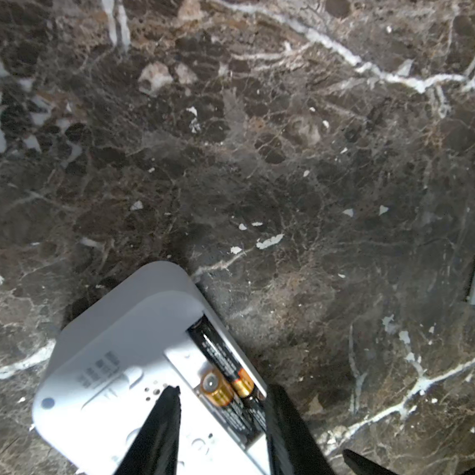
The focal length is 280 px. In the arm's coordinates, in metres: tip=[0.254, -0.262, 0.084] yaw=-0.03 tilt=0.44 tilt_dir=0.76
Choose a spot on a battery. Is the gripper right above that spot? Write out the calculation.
Battery: pixel (205, 335)
Where the gripper would land: (202, 361)
Offset right in the image ≈ 0.002 m
Offset up in the image ≈ 0.010 m
Image right, in the arm's axes = (cos(yaw), sin(yaw)) = (cos(-0.03), sin(-0.03)) = (1.000, -0.030)
Image up, in the arm's axes = (-sin(yaw), cos(yaw)) = (0.030, 1.000)
Move = offset right × image right + offset up × image up = 0.002 × (1.000, -0.030) + 0.010 × (0.030, 1.000) = (0.002, 0.010) m
Goal = tip + move = (0.254, -0.262) + (0.002, 0.010) = (0.256, -0.252) m
Length of the move = √(0.002² + 0.010²) = 0.010 m
Lined up (within 0.02 m)? 0.010 < 0.02, so yes
